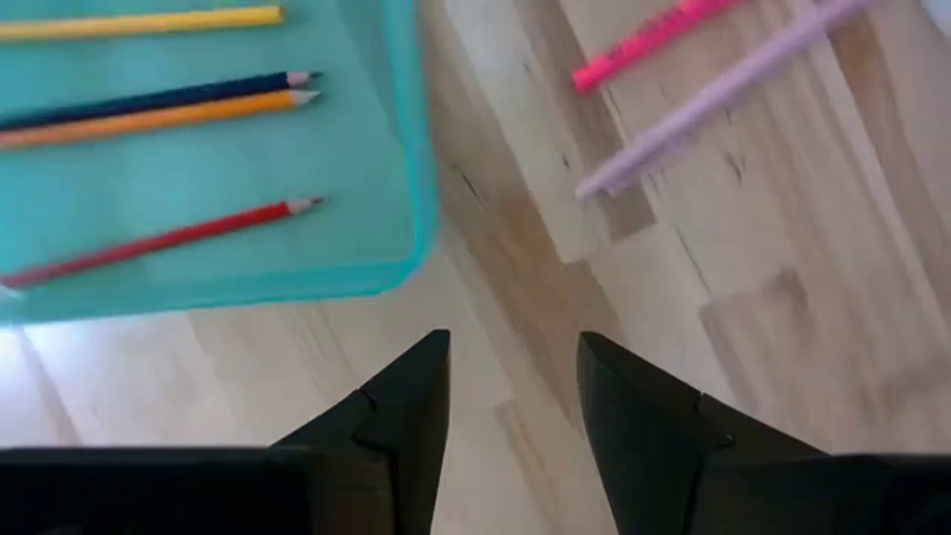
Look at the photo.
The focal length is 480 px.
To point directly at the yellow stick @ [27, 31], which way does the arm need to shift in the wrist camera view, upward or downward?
up
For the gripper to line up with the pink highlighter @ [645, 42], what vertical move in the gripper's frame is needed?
up: 77 millimeters
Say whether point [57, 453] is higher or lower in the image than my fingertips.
lower
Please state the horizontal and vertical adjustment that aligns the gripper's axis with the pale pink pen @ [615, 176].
right: 48 millimeters / up: 24 millimeters
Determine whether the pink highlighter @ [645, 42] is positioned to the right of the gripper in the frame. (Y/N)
Y
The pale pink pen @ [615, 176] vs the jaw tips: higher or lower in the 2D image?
higher
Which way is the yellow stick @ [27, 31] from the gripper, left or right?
left
